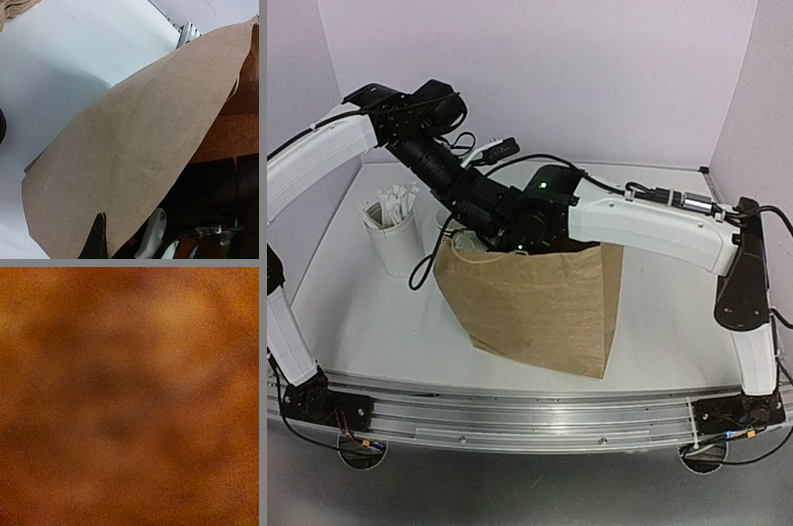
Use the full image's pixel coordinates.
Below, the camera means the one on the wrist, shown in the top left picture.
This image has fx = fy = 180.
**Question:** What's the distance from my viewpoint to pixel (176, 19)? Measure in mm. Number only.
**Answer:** 590

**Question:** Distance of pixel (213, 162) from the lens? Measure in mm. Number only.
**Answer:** 127

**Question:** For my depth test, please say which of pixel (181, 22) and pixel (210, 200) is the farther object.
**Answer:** pixel (181, 22)

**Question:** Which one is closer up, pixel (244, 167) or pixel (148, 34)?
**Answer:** pixel (244, 167)

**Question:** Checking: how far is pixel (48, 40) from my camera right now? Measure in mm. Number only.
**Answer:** 316

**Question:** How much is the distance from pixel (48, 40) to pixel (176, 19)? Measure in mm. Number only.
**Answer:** 497

